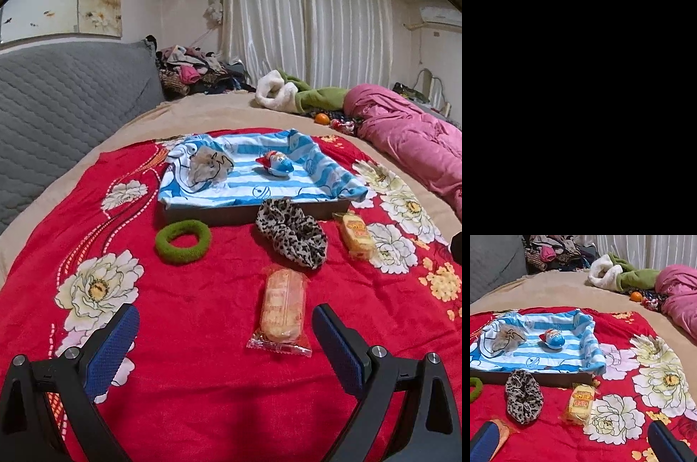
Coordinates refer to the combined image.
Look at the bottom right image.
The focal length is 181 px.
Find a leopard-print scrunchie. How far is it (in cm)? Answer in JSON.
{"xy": [523, 396], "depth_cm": 31.1}
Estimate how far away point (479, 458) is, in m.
0.08
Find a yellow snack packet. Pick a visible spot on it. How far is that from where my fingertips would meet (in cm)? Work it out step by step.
Where the fingertips would meet: pixel (576, 420), depth ≈ 12.9 cm
Yellow snack packet: pixel (579, 404), depth ≈ 29.9 cm
Forward = object depth − fingertip depth = 29.9 − 12.9 = 17.0 cm
Right of the fingertips ≈ 0.6 cm
Down from the fingertips ≈ 2.1 cm
Total distance = √(forward² + right² + down²) = √(17.0² + 0.6² + 2.1²) = 17.1 cm
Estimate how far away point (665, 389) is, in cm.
33.8
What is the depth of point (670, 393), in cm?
32.6
